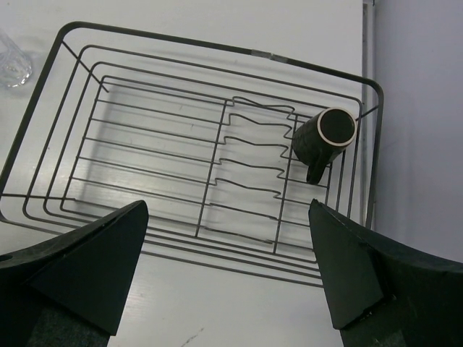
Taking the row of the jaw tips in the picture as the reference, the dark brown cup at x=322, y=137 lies above it.
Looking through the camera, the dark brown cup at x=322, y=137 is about 13.2 inches away.
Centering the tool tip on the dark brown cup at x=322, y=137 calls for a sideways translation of 4.1 inches to the right.
